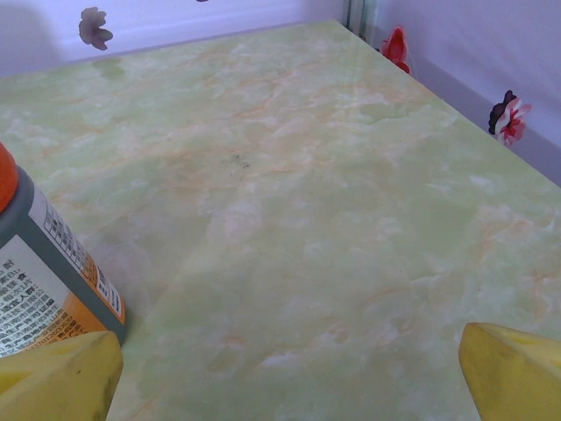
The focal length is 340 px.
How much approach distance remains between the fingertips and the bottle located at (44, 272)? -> 2.2cm
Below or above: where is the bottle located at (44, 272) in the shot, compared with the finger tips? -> above
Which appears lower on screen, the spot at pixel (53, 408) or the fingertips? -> the spot at pixel (53, 408)
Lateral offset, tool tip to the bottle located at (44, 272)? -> 7.9cm to the left
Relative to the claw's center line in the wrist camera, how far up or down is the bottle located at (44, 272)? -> 0.8cm up
